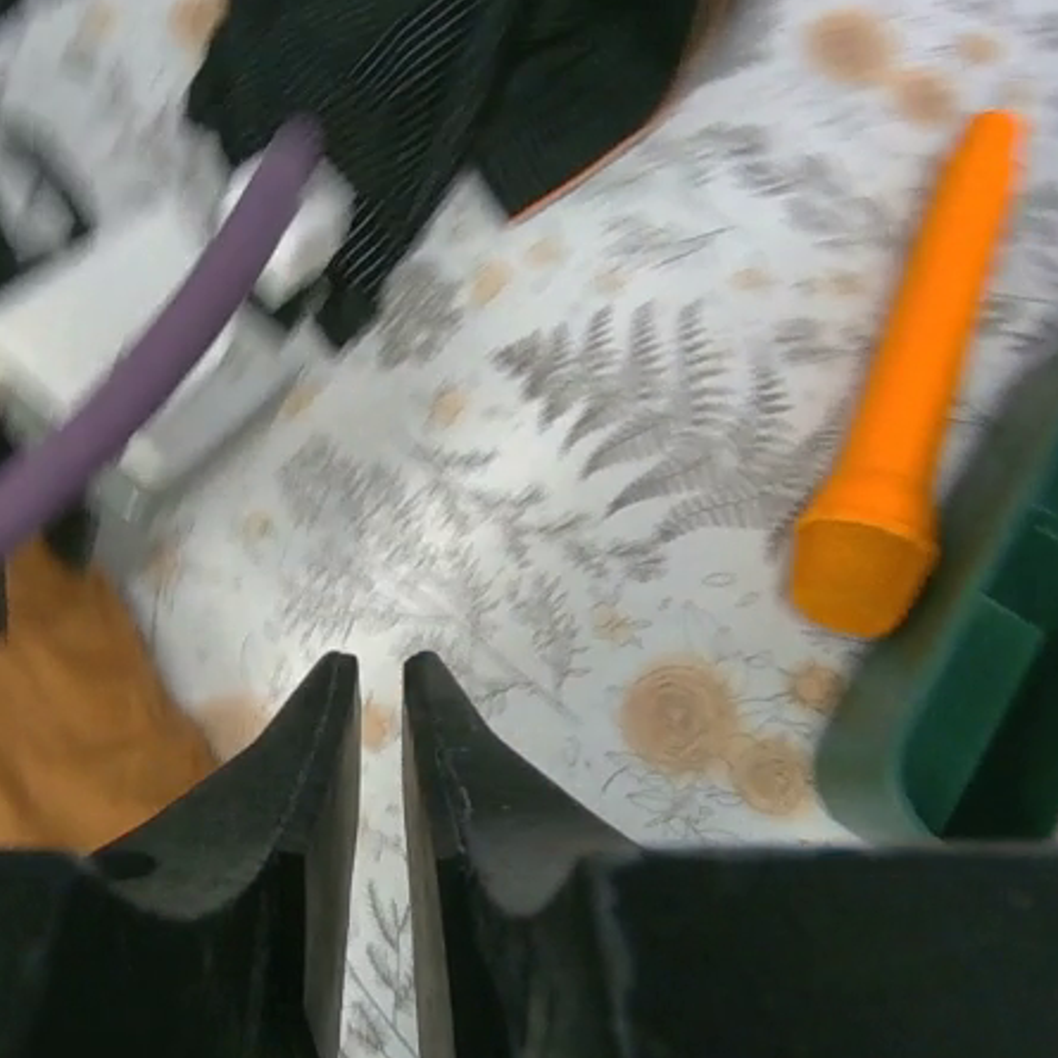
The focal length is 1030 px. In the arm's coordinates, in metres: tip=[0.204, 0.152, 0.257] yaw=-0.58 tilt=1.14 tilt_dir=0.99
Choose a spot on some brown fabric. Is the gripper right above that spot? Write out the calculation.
Brown fabric: at (70, 747)
Where the gripper would land: (399, 762)
Gap right in the picture ≈ -0.113 m
Gap up in the picture ≈ 0.004 m
Picture right, in the arm's axes = (cos(yaw), sin(yaw)) = (cos(-0.58), sin(-0.58)) = (0.836, -0.548)
Picture up, in the arm's axes = (-sin(yaw), cos(yaw)) = (0.548, 0.836)
Move = gap right · picture right + gap up · picture up = -0.113 · (0.836, -0.548) + 0.004 · (0.548, 0.836) = (-0.092, 0.065) m
Goal = tip + move = (0.204, 0.152) + (-0.092, 0.065) = (0.112, 0.217) m
Length of the move = √((-0.092)² + 0.065²) = 0.113 m
Lined up (within 0.02 m)? 0.113 ≥ 0.02, so no
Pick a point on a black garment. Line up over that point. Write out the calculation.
Black garment: at (498, 67)
Where the gripper would land: (399, 762)
Gap right in the picture ≈ 0.043 m
Gap up in the picture ≈ 0.277 m
Picture right, in the arm's axes = (cos(yaw), sin(yaw)) = (cos(-0.58), sin(-0.58)) = (0.836, -0.548)
Picture up, in the arm's axes = (-sin(yaw), cos(yaw)) = (0.548, 0.836)
Move = gap right · picture right + gap up · picture up = 0.043 · (0.836, -0.548) + 0.277 · (0.548, 0.836) = (0.188, 0.208) m
Goal = tip + move = (0.204, 0.152) + (0.188, 0.208) = (0.392, 0.360) m
Length of the move = √(0.188² + 0.208²) = 0.280 m
Lined up before moving (within 0.02 m)? 0.280 ≥ 0.02, so no
